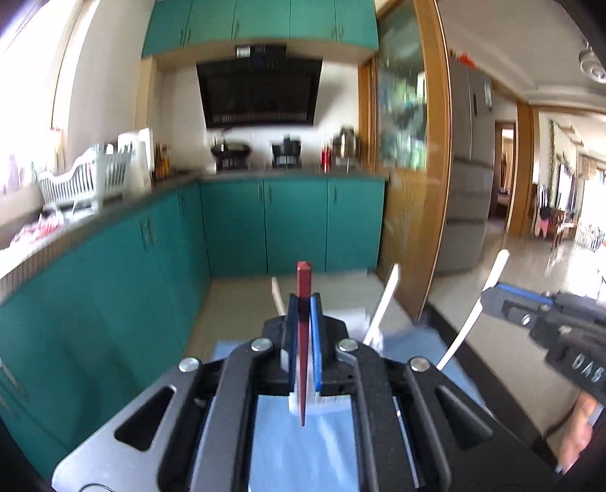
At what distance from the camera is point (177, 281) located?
39.04 inches

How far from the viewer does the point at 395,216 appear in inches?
60.49

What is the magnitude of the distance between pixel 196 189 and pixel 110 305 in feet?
3.28

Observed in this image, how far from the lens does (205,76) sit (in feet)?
4.13

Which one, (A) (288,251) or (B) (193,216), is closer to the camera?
(B) (193,216)

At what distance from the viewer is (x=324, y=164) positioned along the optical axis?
1.90 m

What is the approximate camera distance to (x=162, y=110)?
1544mm

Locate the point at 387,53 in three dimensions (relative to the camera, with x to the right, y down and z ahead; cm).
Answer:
(63.2, -141.2, 125.3)

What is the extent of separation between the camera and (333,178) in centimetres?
151.1

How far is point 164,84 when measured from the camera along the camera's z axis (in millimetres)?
1457

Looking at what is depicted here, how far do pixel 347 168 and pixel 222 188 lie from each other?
38.67 inches

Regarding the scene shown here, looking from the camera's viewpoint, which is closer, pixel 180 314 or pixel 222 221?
pixel 180 314

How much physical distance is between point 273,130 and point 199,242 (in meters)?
1.10

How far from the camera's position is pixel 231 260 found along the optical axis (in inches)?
63.00

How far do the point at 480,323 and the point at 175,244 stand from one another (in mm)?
1888

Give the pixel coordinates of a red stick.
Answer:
(303, 341)

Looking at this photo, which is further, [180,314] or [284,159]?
[284,159]

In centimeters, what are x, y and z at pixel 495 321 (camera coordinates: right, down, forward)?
(134.5, 57.1, 114.3)
